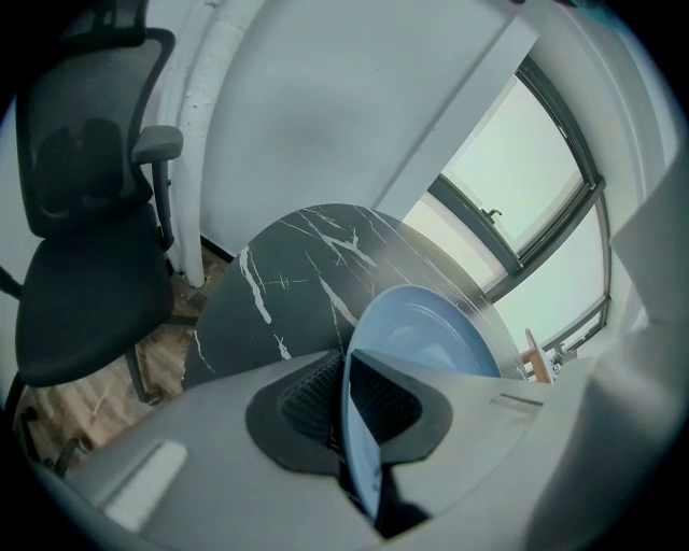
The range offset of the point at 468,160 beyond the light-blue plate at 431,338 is 39.5 cm.
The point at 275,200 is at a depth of 56.1 cm.
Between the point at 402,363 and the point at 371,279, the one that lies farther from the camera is the point at 371,279.
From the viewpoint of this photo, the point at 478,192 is 63.0 cm away.
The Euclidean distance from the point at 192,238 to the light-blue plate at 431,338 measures 77.6 cm.
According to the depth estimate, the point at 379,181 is 44.8 cm from the camera.
